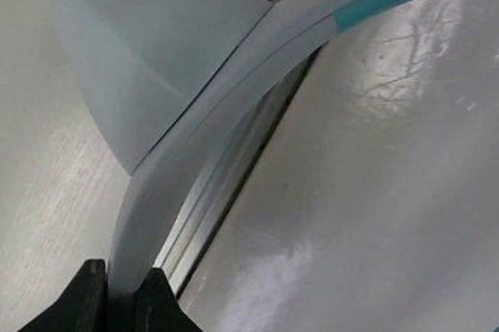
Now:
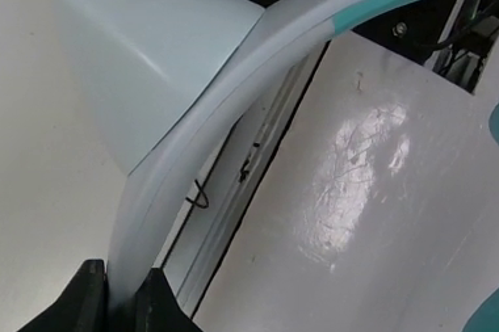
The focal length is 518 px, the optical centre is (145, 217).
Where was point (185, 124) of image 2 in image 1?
moved
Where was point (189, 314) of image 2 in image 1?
[200, 250]
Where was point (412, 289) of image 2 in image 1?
[488, 226]
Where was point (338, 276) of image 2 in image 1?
[393, 209]
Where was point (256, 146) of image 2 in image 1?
hidden
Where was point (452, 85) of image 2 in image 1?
out of view
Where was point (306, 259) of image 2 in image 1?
[355, 186]
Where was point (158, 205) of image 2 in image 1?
moved
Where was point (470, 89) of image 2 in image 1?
out of view
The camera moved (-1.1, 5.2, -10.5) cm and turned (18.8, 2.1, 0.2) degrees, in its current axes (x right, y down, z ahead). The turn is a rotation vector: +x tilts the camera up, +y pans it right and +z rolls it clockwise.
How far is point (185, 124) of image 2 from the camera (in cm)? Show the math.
In image 1: it moved, so can't triangulate
Depth by eye ~ 11.1 cm
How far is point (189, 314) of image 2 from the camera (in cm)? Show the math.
In image 1: (200, 250)
Lens distortion: small
With the camera's turn undone = (200, 250) rotated by (-18.8, -2.1, -0.2) degrees = (185, 430)
Parallax in y = 430 - 314 = 116 px
Pixels from centre = 430 - 217 = 213 px
Depth = (focal length * move down - pixels from centre * move ahead) / parallax = (518 * 5.2 - 213 * (-10.5)) / 116 = (2693.6 - (-2236.5)) / 116 = 4930.1 / 116 = 42.5 cm
